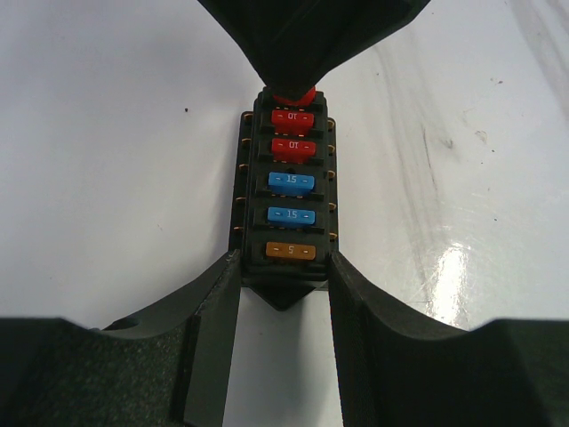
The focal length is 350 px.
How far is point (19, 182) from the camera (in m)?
0.170
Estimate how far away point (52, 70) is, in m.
0.196
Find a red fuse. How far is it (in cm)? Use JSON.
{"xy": [291, 151], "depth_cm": 15.1}
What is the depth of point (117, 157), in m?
0.180
